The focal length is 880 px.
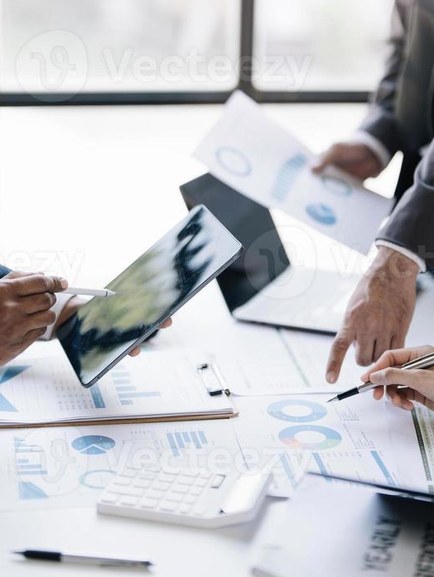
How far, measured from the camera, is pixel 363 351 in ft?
4.93

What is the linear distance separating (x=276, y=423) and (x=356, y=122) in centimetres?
227

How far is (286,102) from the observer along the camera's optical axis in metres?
3.08

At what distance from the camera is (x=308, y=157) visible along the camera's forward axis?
2.04 m

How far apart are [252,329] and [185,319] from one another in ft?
0.46

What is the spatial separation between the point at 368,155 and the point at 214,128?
0.39 meters

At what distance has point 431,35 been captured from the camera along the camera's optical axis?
6.81ft

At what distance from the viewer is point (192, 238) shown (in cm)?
146

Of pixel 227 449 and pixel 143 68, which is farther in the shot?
pixel 143 68

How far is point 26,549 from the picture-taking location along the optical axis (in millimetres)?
1016

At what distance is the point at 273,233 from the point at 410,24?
0.62 metres

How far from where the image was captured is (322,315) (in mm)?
1761

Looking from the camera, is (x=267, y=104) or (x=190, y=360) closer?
(x=190, y=360)

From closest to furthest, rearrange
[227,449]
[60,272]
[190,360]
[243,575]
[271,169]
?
[243,575], [227,449], [190,360], [271,169], [60,272]

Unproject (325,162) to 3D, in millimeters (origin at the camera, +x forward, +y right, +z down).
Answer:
(2029, 251, -290)

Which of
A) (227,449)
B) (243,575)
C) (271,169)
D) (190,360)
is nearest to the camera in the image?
(243,575)

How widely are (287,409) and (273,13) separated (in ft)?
6.64

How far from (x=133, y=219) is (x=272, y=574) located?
245 centimetres

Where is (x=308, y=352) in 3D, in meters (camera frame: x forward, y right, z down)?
(1.62, 0.17, 0.12)

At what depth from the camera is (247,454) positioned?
124cm

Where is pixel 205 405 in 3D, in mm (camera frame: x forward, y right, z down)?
(1373, -17, 181)

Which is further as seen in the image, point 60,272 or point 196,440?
point 60,272

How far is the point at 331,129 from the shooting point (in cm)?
336
